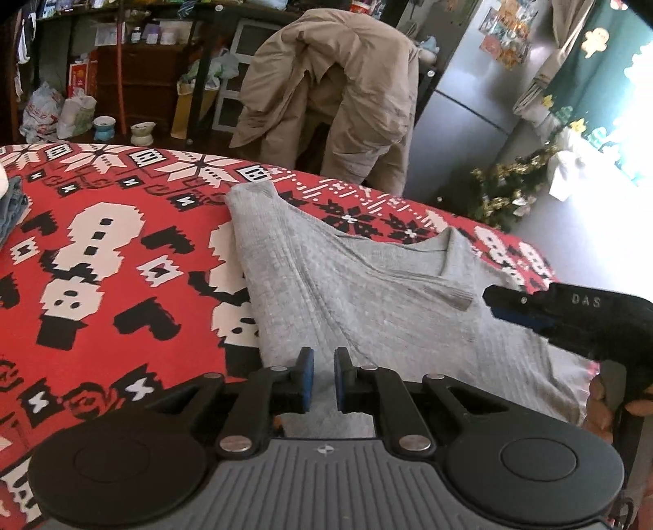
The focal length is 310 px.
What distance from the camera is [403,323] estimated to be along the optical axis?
22.8cm

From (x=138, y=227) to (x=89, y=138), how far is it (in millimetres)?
1488

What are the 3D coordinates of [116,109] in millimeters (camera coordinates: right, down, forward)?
(-1018, -849, 1022)

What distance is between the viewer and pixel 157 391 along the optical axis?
0.463ft

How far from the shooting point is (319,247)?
23.7 centimetres

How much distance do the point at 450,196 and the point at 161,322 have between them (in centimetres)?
149.1

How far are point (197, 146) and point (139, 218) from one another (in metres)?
1.23

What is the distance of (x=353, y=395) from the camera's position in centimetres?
9.5

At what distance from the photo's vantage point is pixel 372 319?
218 mm

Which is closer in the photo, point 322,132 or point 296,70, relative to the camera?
point 296,70

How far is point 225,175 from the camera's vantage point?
0.976 feet

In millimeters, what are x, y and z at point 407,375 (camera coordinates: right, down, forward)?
(54, 61, 193)

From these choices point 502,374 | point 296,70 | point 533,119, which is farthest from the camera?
point 533,119

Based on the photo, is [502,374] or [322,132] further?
[322,132]

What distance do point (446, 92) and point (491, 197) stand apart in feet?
1.68

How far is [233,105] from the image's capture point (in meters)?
1.33

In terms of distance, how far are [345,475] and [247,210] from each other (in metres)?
0.22

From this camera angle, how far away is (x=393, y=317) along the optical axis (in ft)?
0.75

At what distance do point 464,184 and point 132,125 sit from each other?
1.65 metres

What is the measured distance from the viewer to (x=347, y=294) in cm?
22.2

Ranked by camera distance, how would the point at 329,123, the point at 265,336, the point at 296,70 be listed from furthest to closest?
the point at 329,123 > the point at 296,70 > the point at 265,336

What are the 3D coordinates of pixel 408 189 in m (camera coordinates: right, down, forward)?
(0.413, -0.481, 1.448)

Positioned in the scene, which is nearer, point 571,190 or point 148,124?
point 571,190
